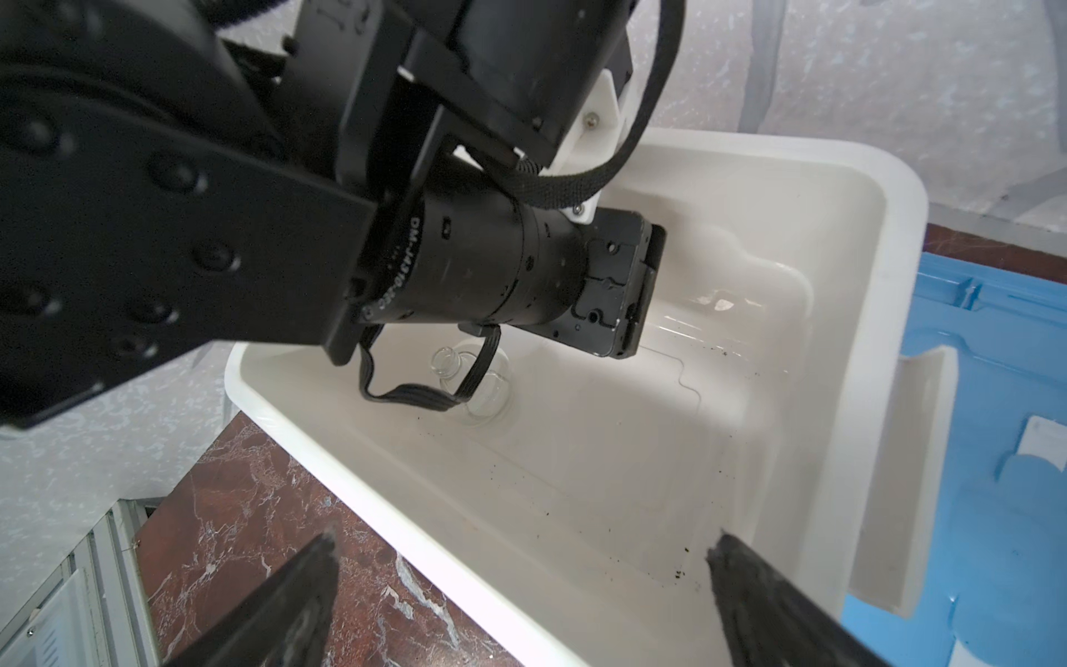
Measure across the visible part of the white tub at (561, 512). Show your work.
Real span ≈ 22.2 cm
Edge pixels: (400, 551), (913, 283)
Span in pixels = √((913 − 400)² + (551 − 283)²) = 579 px
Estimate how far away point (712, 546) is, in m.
0.262
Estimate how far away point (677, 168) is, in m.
0.208
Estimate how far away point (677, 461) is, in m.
0.291
